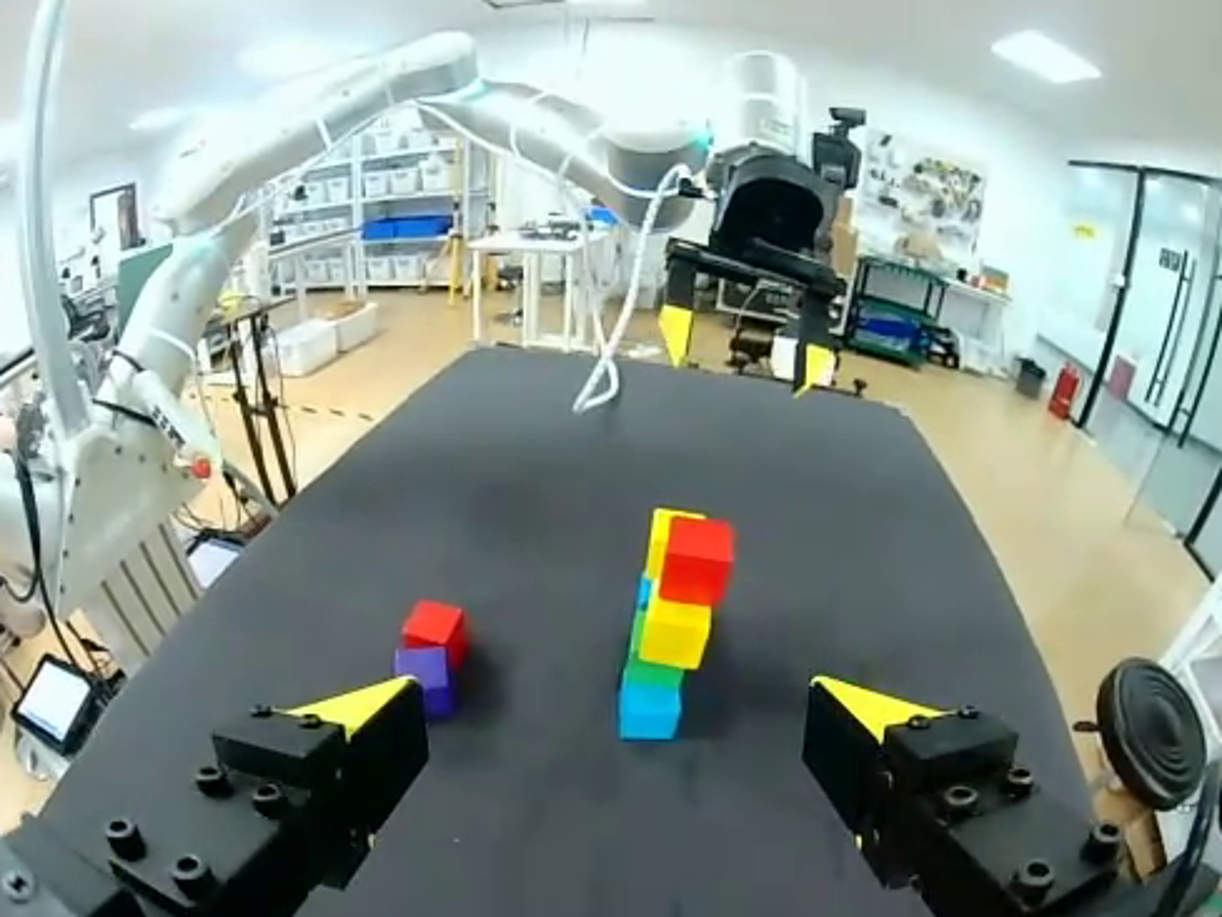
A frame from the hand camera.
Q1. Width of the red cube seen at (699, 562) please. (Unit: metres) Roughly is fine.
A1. Roughly 0.03 metres

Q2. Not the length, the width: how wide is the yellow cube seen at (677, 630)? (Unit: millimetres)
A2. Roughly 31 millimetres

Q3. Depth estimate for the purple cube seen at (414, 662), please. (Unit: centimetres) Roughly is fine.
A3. Roughly 27 centimetres

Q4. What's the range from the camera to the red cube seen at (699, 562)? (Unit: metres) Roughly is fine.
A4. Roughly 0.24 metres

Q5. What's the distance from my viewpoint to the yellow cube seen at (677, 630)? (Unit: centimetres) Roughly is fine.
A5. Roughly 24 centimetres

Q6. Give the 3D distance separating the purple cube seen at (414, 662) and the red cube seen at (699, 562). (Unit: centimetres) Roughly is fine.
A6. Roughly 17 centimetres

